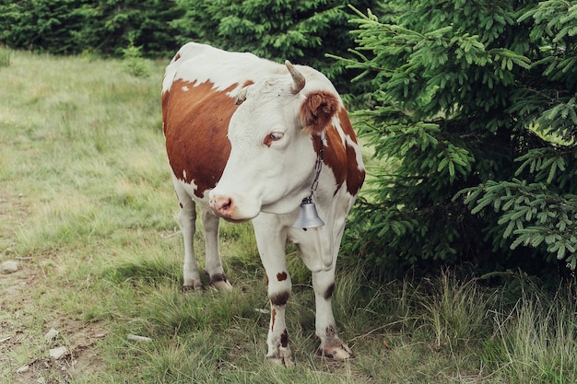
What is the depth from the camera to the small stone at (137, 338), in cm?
379.5
